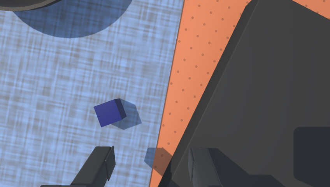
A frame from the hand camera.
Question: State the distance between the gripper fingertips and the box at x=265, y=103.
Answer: Estimated at 4.0 inches.

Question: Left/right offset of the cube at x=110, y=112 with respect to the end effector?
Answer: Maybe 1.5 inches left.

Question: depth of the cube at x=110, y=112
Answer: It's roughly 5.6 inches from the lens.

